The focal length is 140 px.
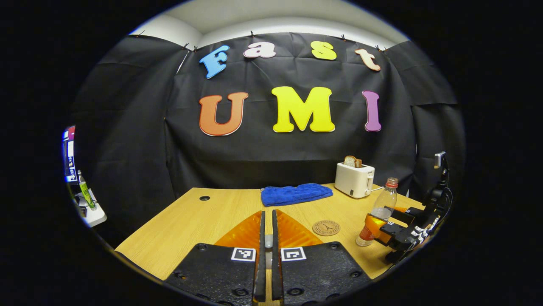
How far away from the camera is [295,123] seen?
2.224ft

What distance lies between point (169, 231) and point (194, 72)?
41.66 inches

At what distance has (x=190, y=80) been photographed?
682 mm

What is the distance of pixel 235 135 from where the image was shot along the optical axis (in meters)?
0.684

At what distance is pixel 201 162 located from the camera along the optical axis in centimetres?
69.3

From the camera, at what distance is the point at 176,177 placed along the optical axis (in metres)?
0.693

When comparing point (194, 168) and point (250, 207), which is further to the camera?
point (194, 168)

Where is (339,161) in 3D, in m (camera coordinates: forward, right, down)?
(0.687, 0.393, 0.039)

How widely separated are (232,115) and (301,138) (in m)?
0.394

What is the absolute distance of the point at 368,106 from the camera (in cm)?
60.9

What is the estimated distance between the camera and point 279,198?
537 mm

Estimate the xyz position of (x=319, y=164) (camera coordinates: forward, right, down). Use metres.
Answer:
(0.688, 0.269, 0.056)

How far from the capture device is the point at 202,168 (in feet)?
2.291

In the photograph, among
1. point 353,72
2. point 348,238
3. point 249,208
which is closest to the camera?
point 348,238

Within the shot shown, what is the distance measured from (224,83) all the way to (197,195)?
29.14 inches

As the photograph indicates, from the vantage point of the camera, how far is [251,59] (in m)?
0.683

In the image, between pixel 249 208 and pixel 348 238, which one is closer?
pixel 348 238

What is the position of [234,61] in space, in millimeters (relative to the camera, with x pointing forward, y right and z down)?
(690, -237, -721)

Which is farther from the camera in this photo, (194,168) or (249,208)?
(194,168)

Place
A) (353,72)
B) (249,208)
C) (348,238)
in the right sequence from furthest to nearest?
(353,72) → (249,208) → (348,238)

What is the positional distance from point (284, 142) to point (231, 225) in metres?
0.491

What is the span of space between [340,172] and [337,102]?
44.5cm

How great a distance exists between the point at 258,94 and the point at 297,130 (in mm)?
315
